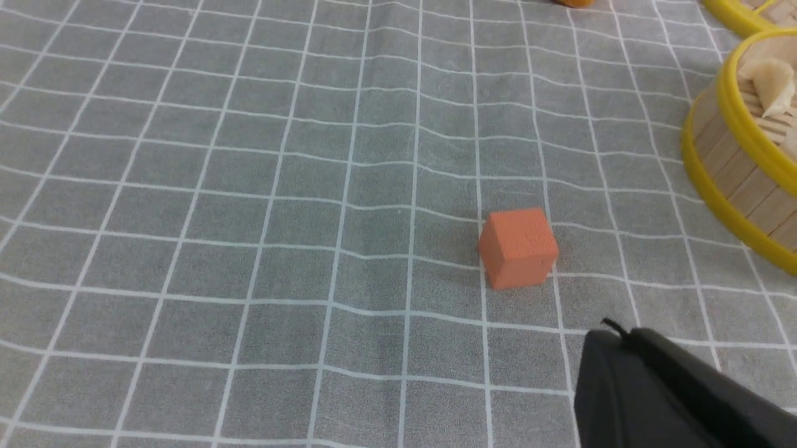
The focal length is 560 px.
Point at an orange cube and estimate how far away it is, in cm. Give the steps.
Pixel: (518, 249)
Endpoints: (512, 210), (524, 285)
Size in the image = sqrt((524 - 512)^2 + (285 - 210)^2) = 76 px
True size: about 4.9 cm
Depth = focal length * true size / size in the image = 560 * 4.9 / 76 = 36.1 cm
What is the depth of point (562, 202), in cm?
40.6
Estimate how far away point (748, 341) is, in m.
0.357
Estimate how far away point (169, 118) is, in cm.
41.2
